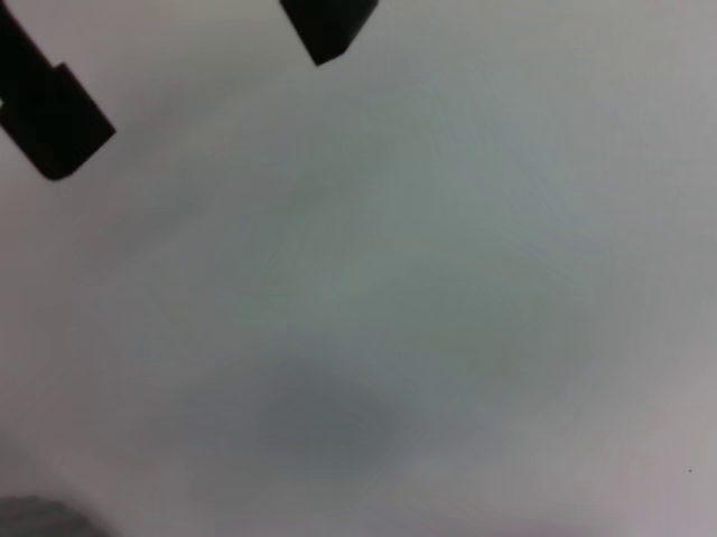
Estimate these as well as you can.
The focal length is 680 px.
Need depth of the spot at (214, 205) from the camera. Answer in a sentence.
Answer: The estimated depth of the spot at (214, 205) from the camera is 8.8 inches.
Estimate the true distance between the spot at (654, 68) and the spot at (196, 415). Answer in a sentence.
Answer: The distance of the spot at (654, 68) from the spot at (196, 415) is about 6.9 inches.
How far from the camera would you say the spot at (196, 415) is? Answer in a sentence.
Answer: In camera coordinates, the spot at (196, 415) has a depth of 8.5 inches.
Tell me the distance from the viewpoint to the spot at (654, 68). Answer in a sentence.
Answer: The spot at (654, 68) appears at a camera distance of 8.0 inches.
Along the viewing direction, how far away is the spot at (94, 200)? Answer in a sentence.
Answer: From where the picture was taken, the spot at (94, 200) is about 9.1 inches away.
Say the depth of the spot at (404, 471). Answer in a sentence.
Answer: The camera is separated from the spot at (404, 471) by 8.0 inches.
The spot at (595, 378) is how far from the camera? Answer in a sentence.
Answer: Looking through the camera, the spot at (595, 378) is about 7.7 inches away.
